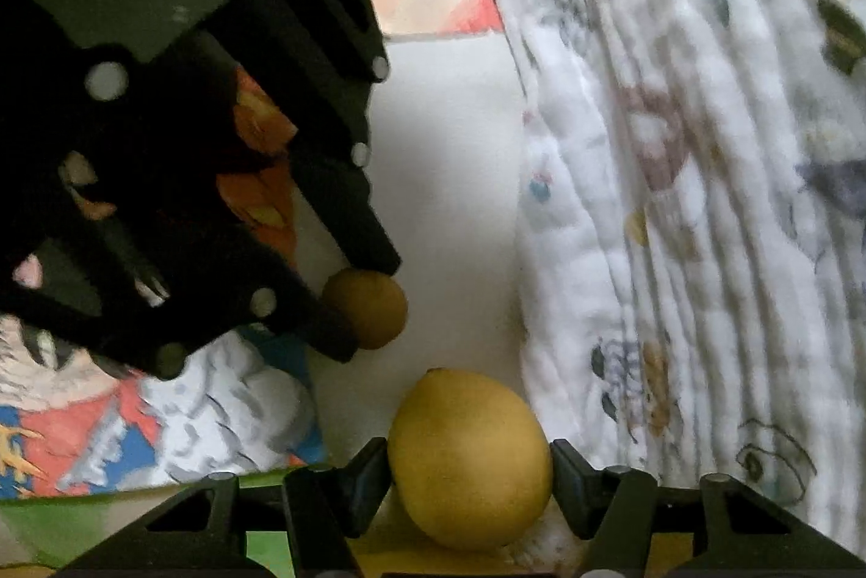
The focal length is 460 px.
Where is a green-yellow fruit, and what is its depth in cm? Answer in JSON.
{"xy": [466, 447], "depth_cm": 12.5}
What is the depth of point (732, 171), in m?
0.096
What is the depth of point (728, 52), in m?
0.084
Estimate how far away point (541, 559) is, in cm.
18.1
